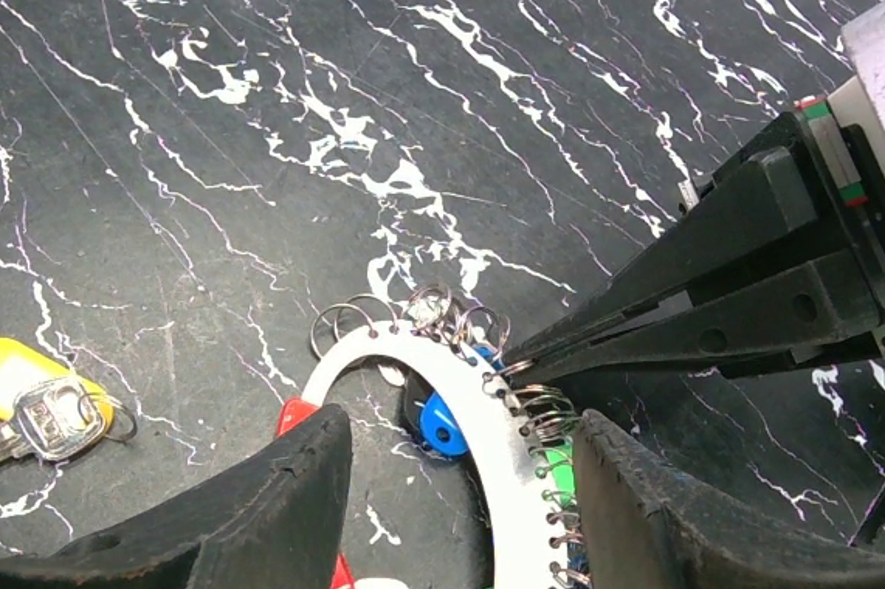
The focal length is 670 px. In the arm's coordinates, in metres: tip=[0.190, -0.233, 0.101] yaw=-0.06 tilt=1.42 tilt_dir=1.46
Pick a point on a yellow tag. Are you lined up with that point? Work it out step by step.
Yellow tag: at (0, 366)
Spot straight below the gripper: (375, 522)
Offset right in the image: about -0.119 m
Offset up in the image: about 0.035 m
Image right, in the arm's axes = (cos(yaw), sin(yaw)) = (cos(-0.06), sin(-0.06)) = (0.998, -0.060)
Image up, in the arm's axes = (-sin(yaw), cos(yaw)) = (0.060, 0.998)
Move = offset right * image right + offset up * image up = -0.119 * (0.998, -0.060) + 0.035 * (0.060, 0.998) = (-0.117, 0.042) m
Goal = tip + move = (0.190, -0.233) + (-0.117, 0.042) = (0.073, -0.191) m
Distance to move = sqrt((-0.117)^2 + 0.042^2) = 0.124 m
Lined up (within 0.02 m)? 0.124 >= 0.02, so no
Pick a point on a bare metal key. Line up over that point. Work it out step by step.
Bare metal key: at (55, 423)
Spot straight below the gripper: (375, 522)
Offset right in the image: about -0.100 m
Offset up in the image: about 0.018 m
Image right, in the arm's axes = (cos(yaw), sin(yaw)) = (cos(-0.06), sin(-0.06)) = (0.998, -0.060)
Image up, in the arm's axes = (-sin(yaw), cos(yaw)) = (0.060, 0.998)
Move = offset right * image right + offset up * image up = -0.100 * (0.998, -0.060) + 0.018 * (0.060, 0.998) = (-0.099, 0.024) m
Goal = tip + move = (0.190, -0.233) + (-0.099, 0.024) = (0.091, -0.209) m
Distance to move = sqrt((-0.099)^2 + 0.024^2) = 0.102 m
Lined up before moving (within 0.02 m)? 0.102 >= 0.02, so no
